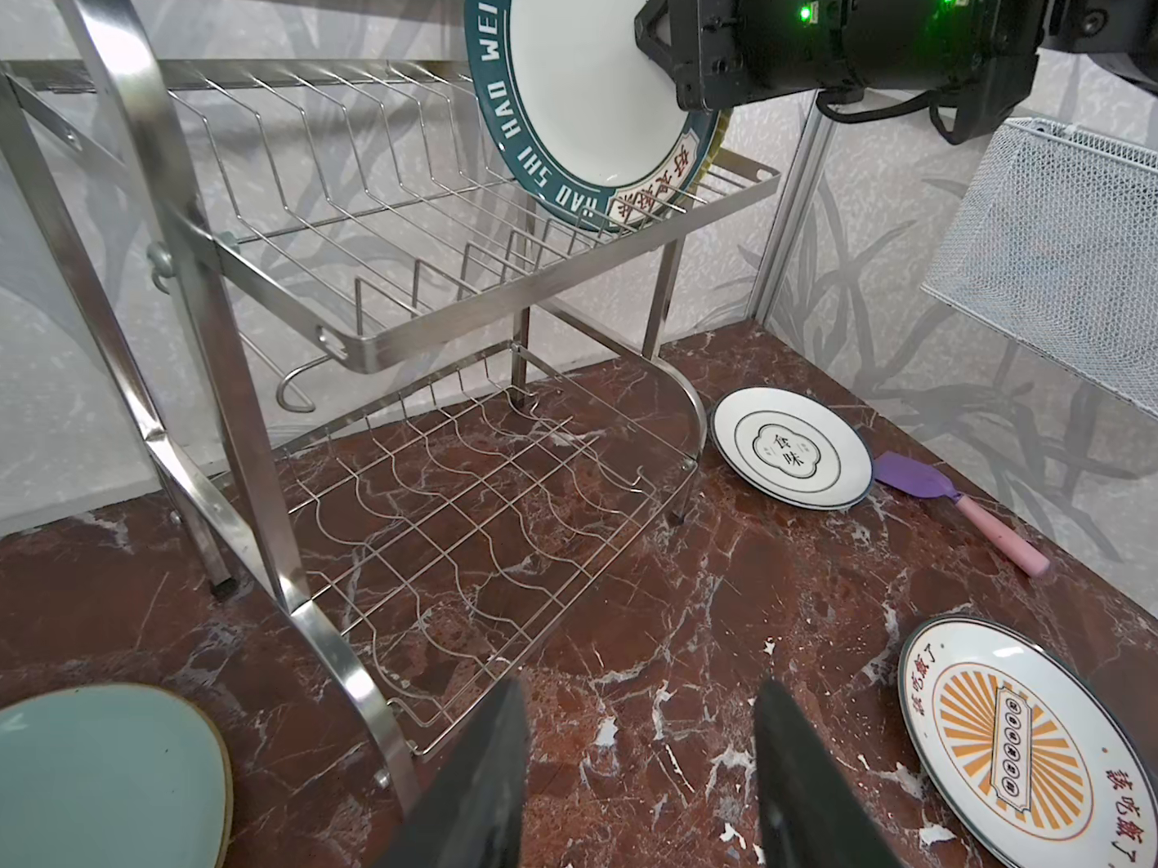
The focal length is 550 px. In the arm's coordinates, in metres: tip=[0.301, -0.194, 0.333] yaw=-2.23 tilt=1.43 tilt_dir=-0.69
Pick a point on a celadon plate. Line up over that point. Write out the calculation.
Celadon plate: at (52, 786)
Going straight down, the gripper lands: below the image
Error right in the image ≈ -0.284 m
Error up in the image ≈ 0.094 m
Image right, in the arm's axes = (cos(yaw), sin(yaw)) = (cos(-2.23), sin(-2.23)) = (-0.612, -0.790)
Image up, in the arm's axes = (-sin(yaw), cos(yaw)) = (0.790, -0.612)
Move = error right * image right + error up * image up = -0.284 * (-0.612, -0.790) + 0.094 * (0.790, -0.612) = (0.248, 0.167) m
Target = tip + move = (0.301, -0.194) + (0.248, 0.167) = (0.549, -0.027) m
Length of the move = sqrt(0.248^2 + 0.167^2) = 0.299 m
Lined up before moving (within 0.02 m)? 0.299 >= 0.02, so no
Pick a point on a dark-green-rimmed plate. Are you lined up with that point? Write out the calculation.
Dark-green-rimmed plate: at (579, 55)
Going straight down, the gripper lands: below the image
Error right in the image ≈ -0.045 m
Error up in the image ≈ 0.307 m
Image right, in the arm's axes = (cos(yaw), sin(yaw)) = (cos(-2.23), sin(-2.23)) = (-0.612, -0.790)
Image up, in the arm's axes = (-sin(yaw), cos(yaw)) = (0.790, -0.612)
Move = error right * image right + error up * image up = -0.045 * (-0.612, -0.790) + 0.307 * (0.790, -0.612) = (0.270, -0.152) m
Target = tip + move = (0.301, -0.194) + (0.270, -0.152) = (0.571, -0.346) m
Length of the move = sqrt(0.270^2 + (-0.152)^2) = 0.310 m
Lined up (within 0.02 m)? 0.310 >= 0.02, so no
